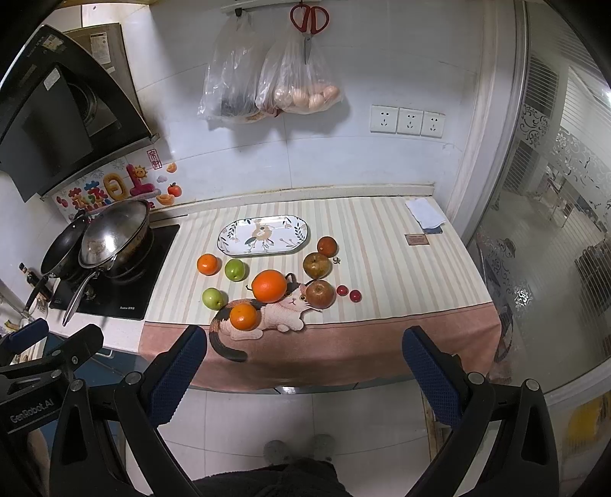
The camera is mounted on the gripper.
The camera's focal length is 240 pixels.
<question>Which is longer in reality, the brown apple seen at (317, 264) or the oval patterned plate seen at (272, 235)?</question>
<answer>The oval patterned plate.</answer>
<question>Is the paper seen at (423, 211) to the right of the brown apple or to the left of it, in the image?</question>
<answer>Right.</answer>
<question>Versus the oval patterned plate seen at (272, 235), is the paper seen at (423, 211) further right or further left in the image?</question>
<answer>Right.</answer>
